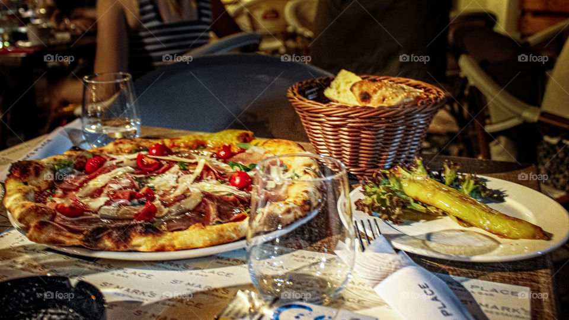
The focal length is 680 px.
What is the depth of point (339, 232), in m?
0.534
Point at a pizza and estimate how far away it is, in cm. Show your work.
Pixel: (146, 191)
Edges: (6, 205), (309, 175)
Apparent size = sqrt((309 - 6)**2 + (205 - 175)**2) = 304 px
Actual size ~ 33.1 cm
Depth = focal length * actual size / apparent size = 680 * 33.1 / 304 = 74.0 cm
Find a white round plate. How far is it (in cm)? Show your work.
Pixel: (143, 255)
Edges: (11, 223), (242, 248)
Apparent size = sqrt((242 - 11)**2 + (248 - 223)**2) = 232 px
Actual size ~ 21.3 cm
Depth = focal length * actual size / apparent size = 680 * 21.3 / 232 = 62.4 cm
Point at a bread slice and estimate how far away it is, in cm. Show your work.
Pixel: (384, 93)
Edges: (350, 90), (424, 93)
Apparent size = sqrt((424 - 350)**2 + (93 - 90)**2) = 74 px
Actual size ~ 9.2 cm
Depth = focal length * actual size / apparent size = 680 * 9.2 / 74 = 84.5 cm
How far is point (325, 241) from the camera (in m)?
0.539
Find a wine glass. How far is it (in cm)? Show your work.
Pixel: (300, 228)
Edges: (300, 153), (301, 299)
Apparent size = sqrt((301 - 300)**2 + (299 - 153)**2) = 146 px
Actual size ~ 11.7 cm
Depth = focal length * actual size / apparent size = 680 * 11.7 / 146 = 54.5 cm
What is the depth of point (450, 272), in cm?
61.9
